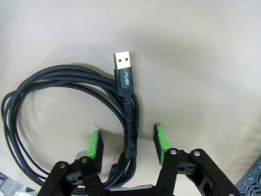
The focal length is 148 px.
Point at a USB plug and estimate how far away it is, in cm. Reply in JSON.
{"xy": [123, 67], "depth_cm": 10.6}
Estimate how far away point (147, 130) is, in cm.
15.2
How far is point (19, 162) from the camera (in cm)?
14.6
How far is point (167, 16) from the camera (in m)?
0.108
